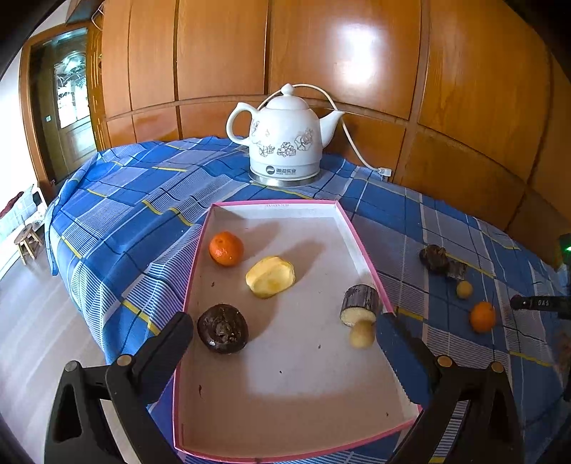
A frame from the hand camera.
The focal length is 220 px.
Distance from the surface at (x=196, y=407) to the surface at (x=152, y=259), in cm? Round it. Estimated: 20 centimetres.
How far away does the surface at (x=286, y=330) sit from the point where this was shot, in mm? Its depth is about 196 millimetres.
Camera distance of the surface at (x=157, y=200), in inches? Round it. Roughly 14 inches.
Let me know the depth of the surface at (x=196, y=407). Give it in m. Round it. Close to 0.14 metres.
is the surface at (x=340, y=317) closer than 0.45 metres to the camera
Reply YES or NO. YES
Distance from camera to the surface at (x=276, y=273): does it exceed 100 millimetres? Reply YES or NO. YES
